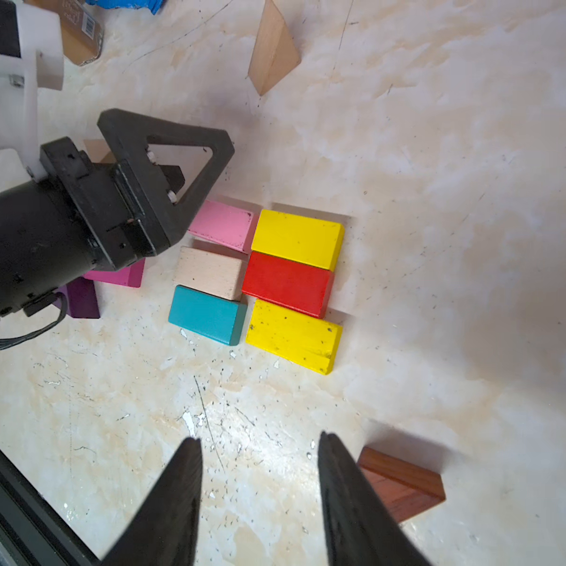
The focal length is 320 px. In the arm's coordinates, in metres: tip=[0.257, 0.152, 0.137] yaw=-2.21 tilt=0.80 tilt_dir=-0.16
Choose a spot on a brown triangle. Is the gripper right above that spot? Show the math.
Brown triangle: pixel (402, 482)
Spot straight below the gripper: (342, 397)
Error right in the image ~ 0.033 m
Error up in the image ~ -0.033 m
Image right, in the arm's axes = (cos(yaw), sin(yaw)) = (cos(-2.21), sin(-2.21)) = (-0.597, -0.803)
Image up, in the arm's axes = (-sin(yaw), cos(yaw)) = (0.803, -0.597)
Move = error right * image right + error up * image up = 0.033 * (-0.597, -0.803) + (-0.033) * (0.803, -0.597) = (-0.046, -0.007) m
Goal = tip + move = (0.257, 0.152) + (-0.046, -0.007) = (0.211, 0.145) m
Distance to move = sqrt((-0.046)**2 + (-0.007)**2) = 0.047 m
Lined up (within 0.02 m)? 0.047 >= 0.02, so no
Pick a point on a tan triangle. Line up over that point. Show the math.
Tan triangle: pixel (271, 49)
Spot straight below the gripper: (342, 397)
Error right in the image ~ -0.035 m
Error up in the image ~ 0.237 m
Image right, in the arm's axes = (cos(yaw), sin(yaw)) = (cos(-2.21), sin(-2.21)) = (-0.597, -0.803)
Image up, in the arm's axes = (-sin(yaw), cos(yaw)) = (0.803, -0.597)
Move = error right * image right + error up * image up = -0.035 * (-0.597, -0.803) + 0.237 * (0.803, -0.597) = (0.211, -0.113) m
Goal = tip + move = (0.257, 0.152) + (0.211, -0.113) = (0.468, 0.039) m
Distance to move = sqrt(0.211**2 + (-0.113)**2) = 0.239 m
Already lined up (within 0.02 m)? 0.239 >= 0.02, so no
